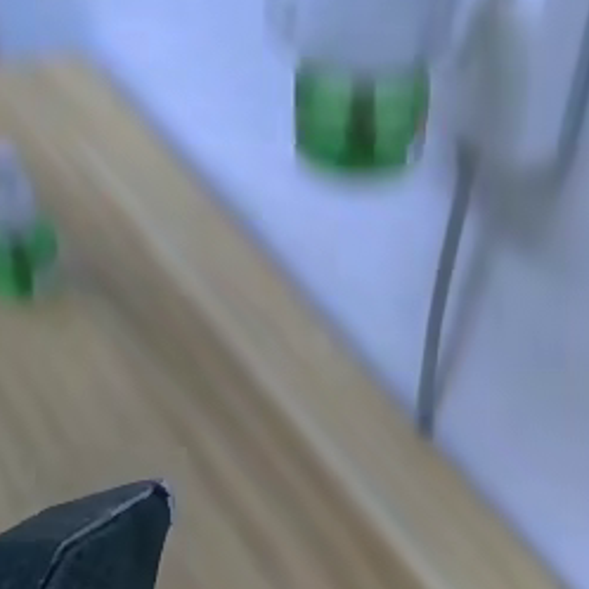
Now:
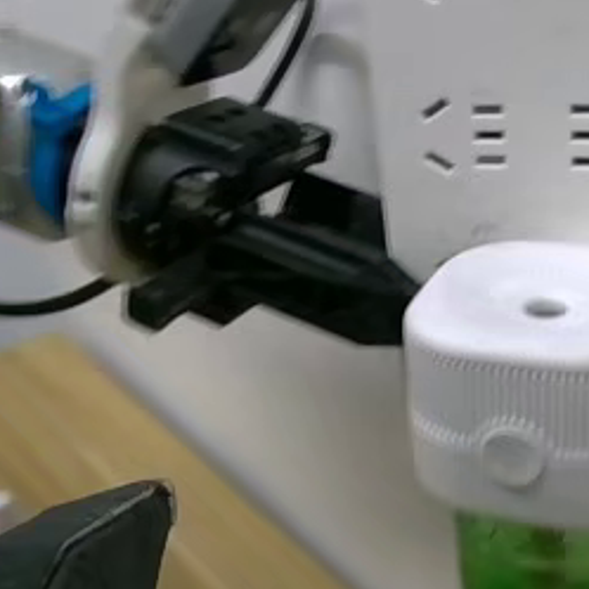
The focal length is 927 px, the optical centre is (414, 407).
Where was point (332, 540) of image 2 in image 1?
[300, 260]
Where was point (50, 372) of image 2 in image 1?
[66, 87]
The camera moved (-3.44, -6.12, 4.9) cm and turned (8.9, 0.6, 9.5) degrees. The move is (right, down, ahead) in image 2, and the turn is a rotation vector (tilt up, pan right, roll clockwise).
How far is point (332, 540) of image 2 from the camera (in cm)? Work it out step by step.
Same point in image 1: (300, 260)
Lens distortion: small
With the camera's turn undone = (300, 260) rotated by (-8.9, -0.6, -9.5) degrees = (281, 426)
Shift in y = 426 − 540 = -114 px
Pixels from centre = 426 − 407 = 19 px
Depth = (focal length × move down − pixels from centre × move ahead) ÷ shift = (927 × (-6.12) − 19 × 4.9) ÷ (-114) = (-5673.24 − 93.1) ÷ (-114) = -5766.34 ÷ (-114) = 50.6 cm
